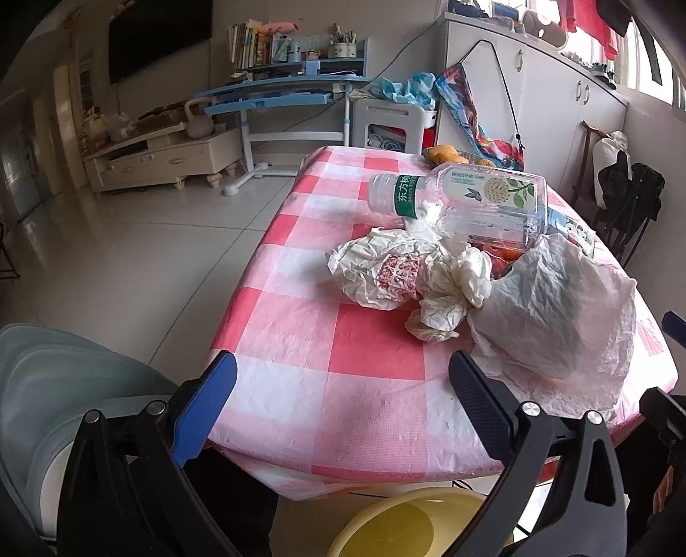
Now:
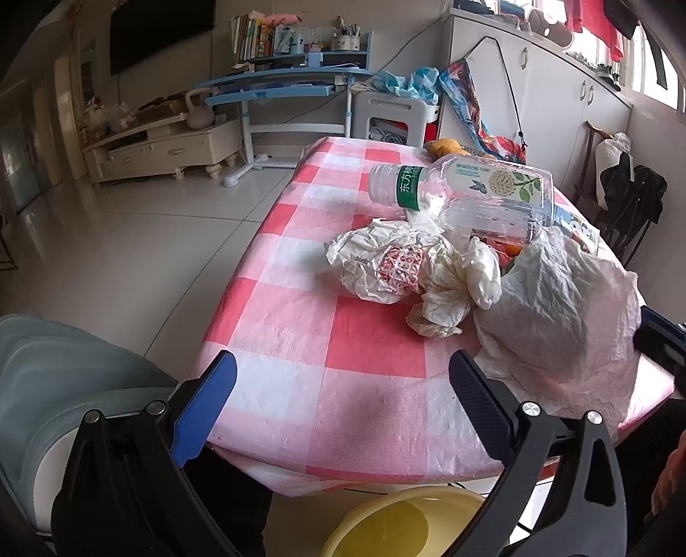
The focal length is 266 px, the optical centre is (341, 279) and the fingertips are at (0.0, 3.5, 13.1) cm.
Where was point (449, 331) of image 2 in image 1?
[447, 335]
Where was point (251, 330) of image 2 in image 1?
[257, 338]
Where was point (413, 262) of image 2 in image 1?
[411, 269]
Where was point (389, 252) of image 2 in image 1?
[387, 261]
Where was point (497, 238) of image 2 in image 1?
[494, 244]
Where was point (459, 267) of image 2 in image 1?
[455, 272]
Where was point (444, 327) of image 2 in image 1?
[442, 332]
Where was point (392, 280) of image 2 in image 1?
[390, 288]
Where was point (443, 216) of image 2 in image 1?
[440, 223]
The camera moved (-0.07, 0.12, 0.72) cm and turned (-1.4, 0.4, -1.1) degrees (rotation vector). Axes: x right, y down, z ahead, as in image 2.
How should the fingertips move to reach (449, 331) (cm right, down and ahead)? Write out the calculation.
In image 1: (447, 335)
Lens distortion: small
Without the rotation = (447, 335) rotated by (1.4, -0.4, 1.1) degrees = (443, 330)
Disparity in x = 443 - 449 = -6 px, too small to triangulate
Estimated depth: about 14.6 cm
Right of the camera: about 6.4 cm
Down from the camera: about 3.1 cm
Offset = (right, down, depth) - fingertips = (6.4, 3.1, 14.6) - (0.0, 3.5, 13.1) = (6.4, -0.4, 1.5) cm
If I closed now, would that point be between the fingertips? no
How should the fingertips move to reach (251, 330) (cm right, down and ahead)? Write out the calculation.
In image 1: (257, 338)
Lens distortion: small
Without the rotation = (257, 338) rotated by (1.4, -0.4, 1.1) degrees = (254, 330)
Disparity in x = 254 - 251 = 3 px, too small to triangulate
Estimated depth: about 14.9 cm
Right of the camera: about -5.3 cm
Down from the camera: about 3.1 cm
Offset = (right, down, depth) - fingertips = (-5.3, 3.1, 14.9) - (0.0, 3.5, 13.1) = (-5.3, -0.4, 1.8) cm
If I closed now, would that point be between the fingertips? no
